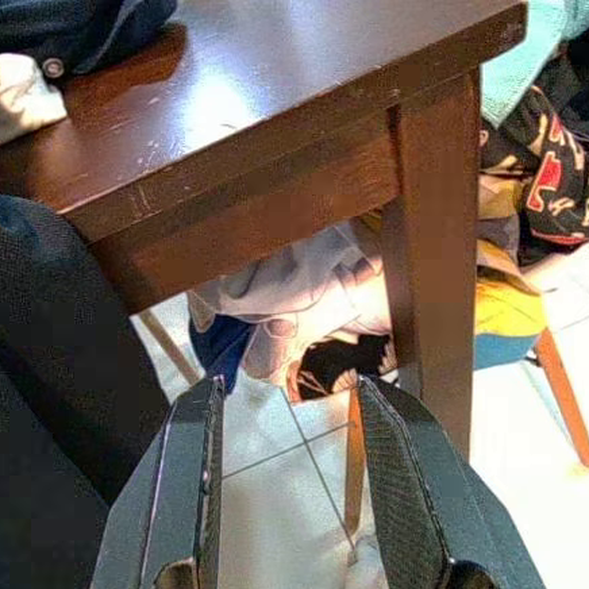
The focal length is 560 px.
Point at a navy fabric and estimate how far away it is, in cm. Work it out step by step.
Pixel: (222, 345)
Opposite edges: (191, 342), (241, 359)
Size in pixels = √((241 − 191)² + (359 − 342)²) = 53 px
Physical size ≈ 5.2 cm
Depth = focal length × physical size ÷ size in pixels = 560 × 5.2 ÷ 53 = 54.9 cm
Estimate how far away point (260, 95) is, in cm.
24.4
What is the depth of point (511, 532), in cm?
7.1
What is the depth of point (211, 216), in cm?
26.0
